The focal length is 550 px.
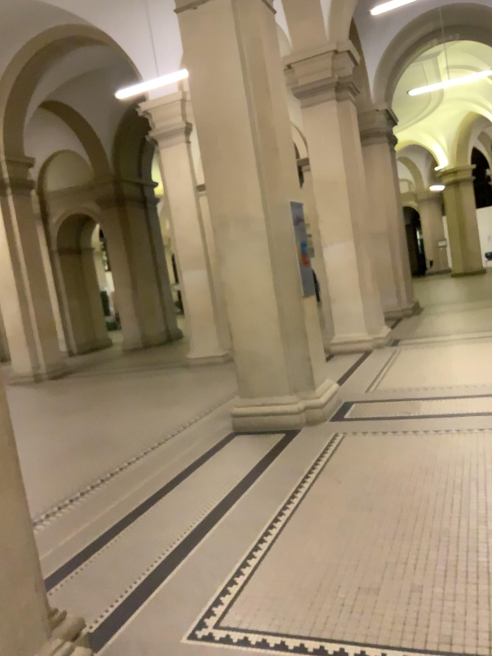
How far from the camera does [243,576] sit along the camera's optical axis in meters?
2.65

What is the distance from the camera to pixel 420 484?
3.40 metres

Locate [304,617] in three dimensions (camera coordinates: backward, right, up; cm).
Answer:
(-227, 25, -122)

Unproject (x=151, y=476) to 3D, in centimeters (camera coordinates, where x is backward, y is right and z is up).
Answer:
(-441, -75, -125)

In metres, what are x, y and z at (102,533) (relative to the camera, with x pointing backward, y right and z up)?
(-3.41, -0.88, -1.31)

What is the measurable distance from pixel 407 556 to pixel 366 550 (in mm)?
203

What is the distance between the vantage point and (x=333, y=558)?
8.86ft

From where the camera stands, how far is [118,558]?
9.97 feet

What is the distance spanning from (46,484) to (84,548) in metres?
1.50

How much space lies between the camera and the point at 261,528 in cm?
314

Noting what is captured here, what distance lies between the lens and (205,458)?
4.63 m

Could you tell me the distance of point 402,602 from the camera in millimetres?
2279

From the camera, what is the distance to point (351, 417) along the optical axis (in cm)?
498

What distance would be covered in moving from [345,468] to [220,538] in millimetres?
1132

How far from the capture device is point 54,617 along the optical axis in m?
2.11
